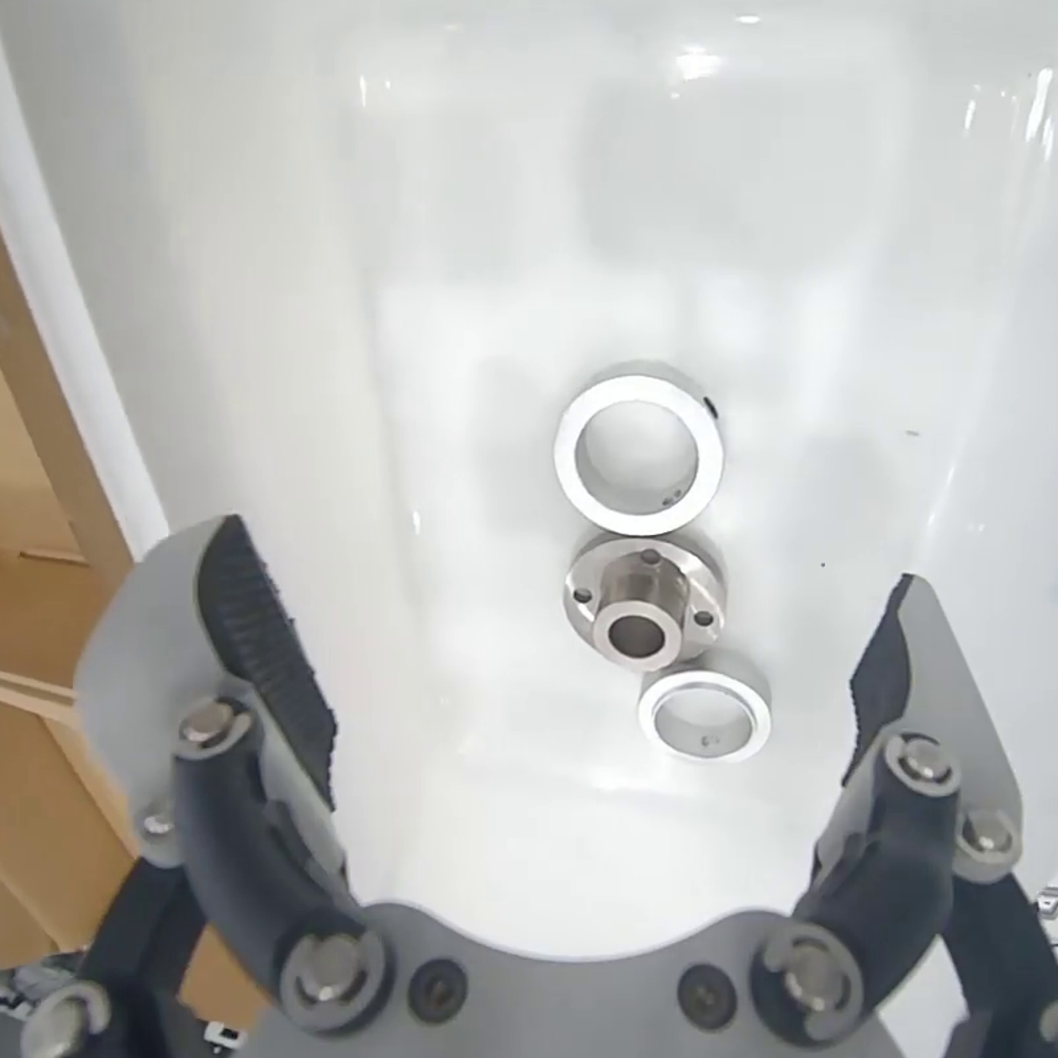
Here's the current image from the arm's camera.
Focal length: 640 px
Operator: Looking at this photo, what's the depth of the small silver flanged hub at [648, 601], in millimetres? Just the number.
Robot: 196
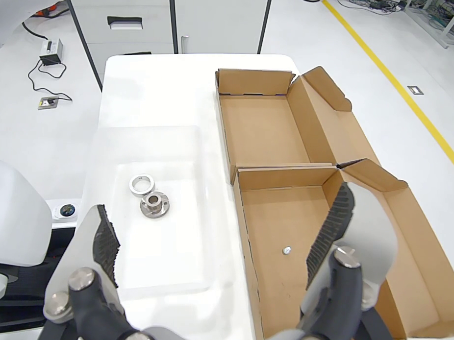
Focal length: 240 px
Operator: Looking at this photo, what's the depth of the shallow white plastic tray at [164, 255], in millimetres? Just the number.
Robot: 424
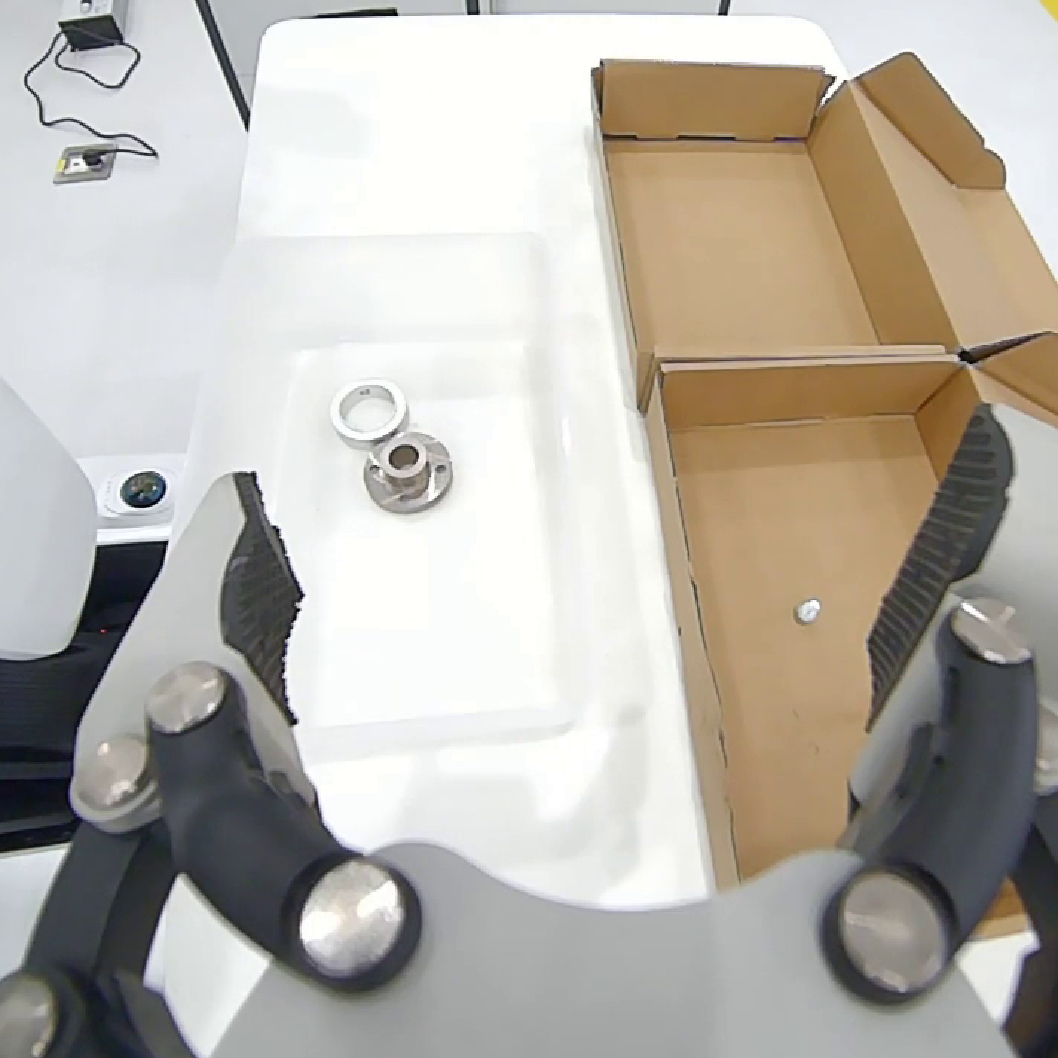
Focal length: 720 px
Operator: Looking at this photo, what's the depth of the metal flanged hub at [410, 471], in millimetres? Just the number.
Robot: 444
